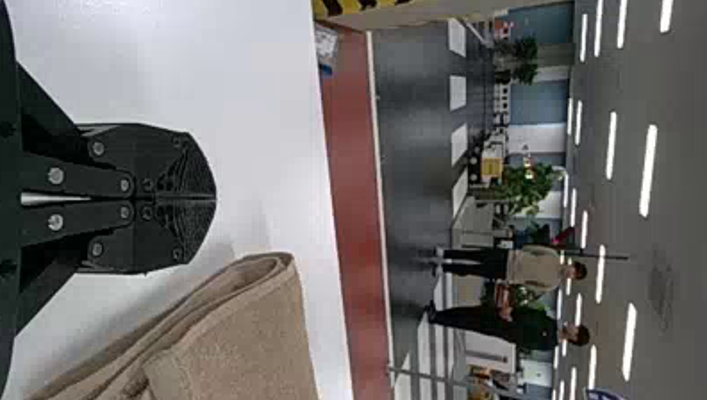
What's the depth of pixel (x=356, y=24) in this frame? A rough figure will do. It's 243 cm away.
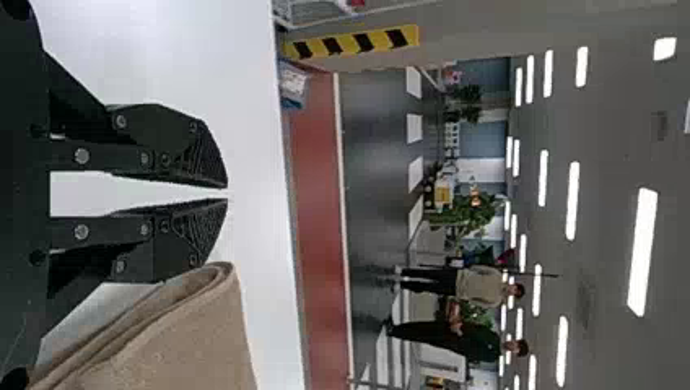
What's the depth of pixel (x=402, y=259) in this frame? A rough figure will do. It's 622 cm away.
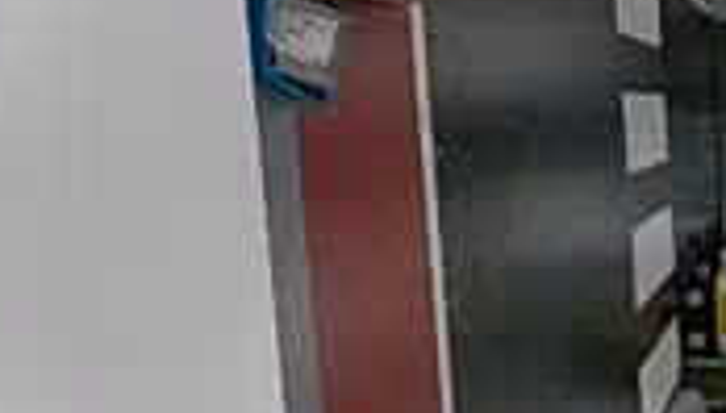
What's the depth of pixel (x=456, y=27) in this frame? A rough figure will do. It's 345 cm away.
